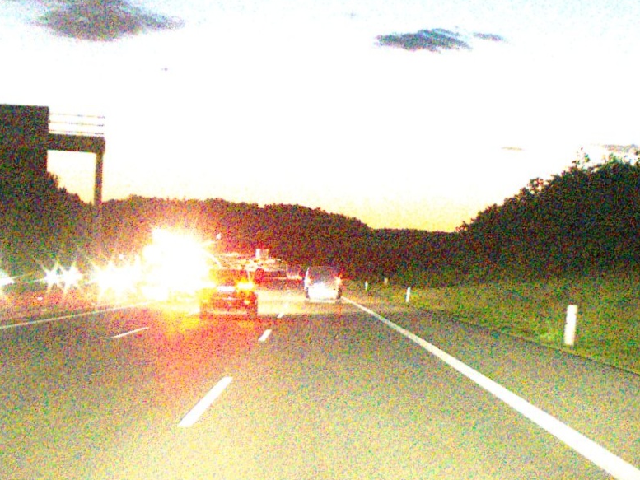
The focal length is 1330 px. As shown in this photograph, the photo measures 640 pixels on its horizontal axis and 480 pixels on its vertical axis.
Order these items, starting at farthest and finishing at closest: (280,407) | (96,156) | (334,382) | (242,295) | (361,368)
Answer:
(96,156), (242,295), (361,368), (334,382), (280,407)

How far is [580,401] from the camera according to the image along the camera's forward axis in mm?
16790

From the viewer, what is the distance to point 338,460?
10913 millimetres

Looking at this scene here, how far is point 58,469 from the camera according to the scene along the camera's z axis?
10317 millimetres

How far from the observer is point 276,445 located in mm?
11886

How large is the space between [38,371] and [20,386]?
2.56 metres

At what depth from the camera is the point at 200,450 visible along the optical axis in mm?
11453

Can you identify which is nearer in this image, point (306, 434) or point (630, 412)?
point (306, 434)

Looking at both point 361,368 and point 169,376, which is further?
point 361,368

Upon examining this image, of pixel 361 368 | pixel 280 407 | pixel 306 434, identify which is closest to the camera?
pixel 306 434

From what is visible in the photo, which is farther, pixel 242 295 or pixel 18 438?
pixel 242 295

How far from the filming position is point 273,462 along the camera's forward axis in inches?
425

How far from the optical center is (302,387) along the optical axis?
18256 millimetres

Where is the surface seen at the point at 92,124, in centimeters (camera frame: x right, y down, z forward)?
(-1112, -537, 6550)

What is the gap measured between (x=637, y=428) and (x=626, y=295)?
1132 inches

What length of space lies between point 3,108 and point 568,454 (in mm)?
58331

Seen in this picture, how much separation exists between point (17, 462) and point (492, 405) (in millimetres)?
6998

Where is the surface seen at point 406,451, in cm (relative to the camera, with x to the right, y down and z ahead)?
(75, 176, 1158)

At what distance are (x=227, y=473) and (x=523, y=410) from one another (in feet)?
19.8

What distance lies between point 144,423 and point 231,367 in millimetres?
8184

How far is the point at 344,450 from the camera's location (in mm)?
11654

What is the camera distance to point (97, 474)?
32.7ft

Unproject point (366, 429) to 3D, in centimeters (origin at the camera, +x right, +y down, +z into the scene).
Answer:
(47, 180, 1326)
